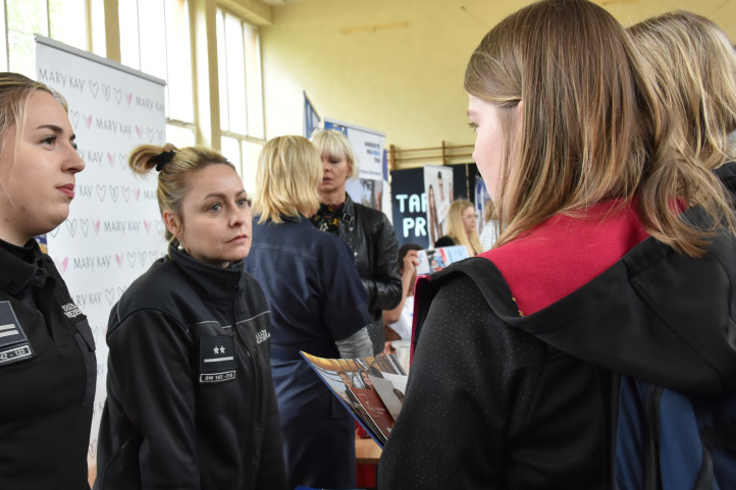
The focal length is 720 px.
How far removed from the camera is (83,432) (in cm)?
136

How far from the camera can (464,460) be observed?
0.82 m

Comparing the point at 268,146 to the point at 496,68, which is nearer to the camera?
the point at 496,68

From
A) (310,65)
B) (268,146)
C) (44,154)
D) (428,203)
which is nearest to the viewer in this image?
(44,154)

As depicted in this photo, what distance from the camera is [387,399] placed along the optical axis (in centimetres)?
119

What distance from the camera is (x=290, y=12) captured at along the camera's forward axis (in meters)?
12.7

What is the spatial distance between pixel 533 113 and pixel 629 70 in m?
0.13

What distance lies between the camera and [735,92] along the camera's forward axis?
1.27 metres

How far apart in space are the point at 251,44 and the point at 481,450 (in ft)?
40.9

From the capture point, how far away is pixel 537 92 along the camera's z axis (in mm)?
900

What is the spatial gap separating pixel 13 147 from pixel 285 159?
1.41m

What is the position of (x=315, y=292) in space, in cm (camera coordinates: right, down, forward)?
(-18, 17, 251)

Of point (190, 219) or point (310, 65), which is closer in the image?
point (190, 219)

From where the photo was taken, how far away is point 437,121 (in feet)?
40.1

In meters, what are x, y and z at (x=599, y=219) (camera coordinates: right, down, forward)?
(0.27, -0.03, 0.86)

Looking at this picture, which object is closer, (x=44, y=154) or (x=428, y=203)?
(x=44, y=154)

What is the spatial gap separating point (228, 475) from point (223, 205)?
73cm

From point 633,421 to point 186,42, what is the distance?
10.4 meters

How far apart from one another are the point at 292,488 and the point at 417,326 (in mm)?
1725

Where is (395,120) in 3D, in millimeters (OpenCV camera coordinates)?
(451, -2110, 12367)

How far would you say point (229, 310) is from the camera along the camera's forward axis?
1.86m

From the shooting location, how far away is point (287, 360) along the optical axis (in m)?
2.53

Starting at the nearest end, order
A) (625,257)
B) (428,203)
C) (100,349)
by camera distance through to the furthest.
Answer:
(625,257), (100,349), (428,203)
